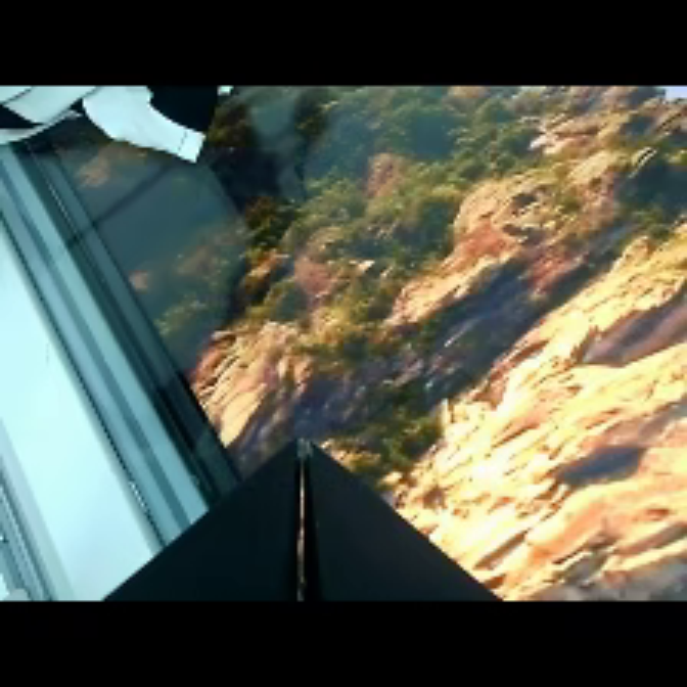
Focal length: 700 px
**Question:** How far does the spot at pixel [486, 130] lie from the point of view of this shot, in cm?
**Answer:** The depth is 47.5cm.

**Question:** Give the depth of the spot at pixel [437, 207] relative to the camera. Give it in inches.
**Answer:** 18.5in from the camera.

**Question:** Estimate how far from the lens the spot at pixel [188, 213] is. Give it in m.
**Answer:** About 0.546m.

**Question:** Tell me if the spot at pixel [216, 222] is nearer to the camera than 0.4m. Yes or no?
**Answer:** no

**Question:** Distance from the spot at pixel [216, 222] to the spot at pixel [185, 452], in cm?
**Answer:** 17.8cm

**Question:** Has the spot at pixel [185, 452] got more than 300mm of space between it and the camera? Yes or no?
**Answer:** yes

